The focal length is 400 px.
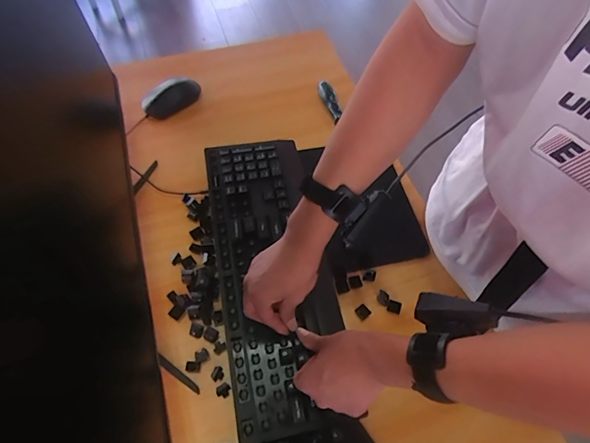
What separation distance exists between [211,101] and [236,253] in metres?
0.319

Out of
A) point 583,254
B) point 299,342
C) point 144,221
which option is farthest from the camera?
point 144,221

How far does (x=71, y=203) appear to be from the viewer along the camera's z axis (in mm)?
633

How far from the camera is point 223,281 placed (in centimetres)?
54.9

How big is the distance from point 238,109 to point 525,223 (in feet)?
1.797

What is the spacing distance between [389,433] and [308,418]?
0.329 ft

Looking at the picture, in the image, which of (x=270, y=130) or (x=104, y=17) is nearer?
(x=270, y=130)

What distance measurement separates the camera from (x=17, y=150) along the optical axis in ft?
2.712

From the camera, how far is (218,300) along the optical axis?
0.545 meters

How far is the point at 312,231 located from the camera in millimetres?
438

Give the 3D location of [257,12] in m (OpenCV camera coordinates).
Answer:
(-0.173, -0.969, 1.857)

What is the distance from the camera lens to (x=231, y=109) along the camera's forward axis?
0.723 m

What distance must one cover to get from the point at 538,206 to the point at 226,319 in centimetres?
38.4

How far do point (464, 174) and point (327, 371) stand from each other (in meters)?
0.269

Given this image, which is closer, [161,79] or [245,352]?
[245,352]

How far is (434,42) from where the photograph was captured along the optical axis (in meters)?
0.355

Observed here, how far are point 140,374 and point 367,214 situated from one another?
1.114 ft

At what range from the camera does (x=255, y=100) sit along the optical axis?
742 millimetres

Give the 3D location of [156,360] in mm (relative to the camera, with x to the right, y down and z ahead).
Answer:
(-170, 171, 497)

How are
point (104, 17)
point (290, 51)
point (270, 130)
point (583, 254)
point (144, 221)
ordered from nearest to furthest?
1. point (583, 254)
2. point (144, 221)
3. point (270, 130)
4. point (290, 51)
5. point (104, 17)

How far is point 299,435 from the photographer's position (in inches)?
17.93

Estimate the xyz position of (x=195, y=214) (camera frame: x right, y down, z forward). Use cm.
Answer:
(-15.1, -1.0, 60.8)

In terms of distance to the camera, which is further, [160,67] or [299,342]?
[160,67]
